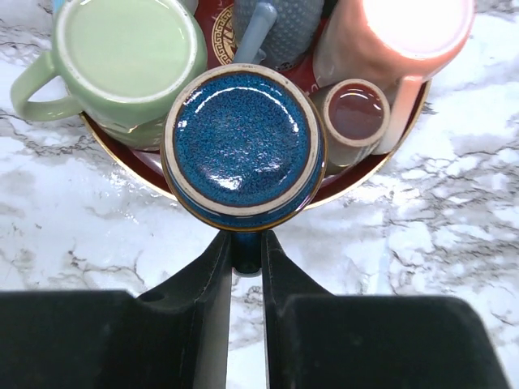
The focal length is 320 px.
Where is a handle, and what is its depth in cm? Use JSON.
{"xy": [409, 87], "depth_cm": 20.4}
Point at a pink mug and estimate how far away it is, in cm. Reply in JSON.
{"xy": [392, 44], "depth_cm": 18.9}
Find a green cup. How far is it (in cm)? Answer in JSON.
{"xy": [125, 56], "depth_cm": 16.9}
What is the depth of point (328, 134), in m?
0.190
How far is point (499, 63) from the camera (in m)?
0.297
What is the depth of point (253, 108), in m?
0.103
